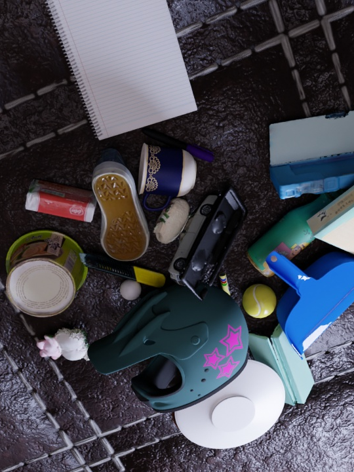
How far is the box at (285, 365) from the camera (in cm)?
124.6
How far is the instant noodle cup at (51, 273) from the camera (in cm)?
107.2
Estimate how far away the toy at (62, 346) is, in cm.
117.5
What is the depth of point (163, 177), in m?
0.972
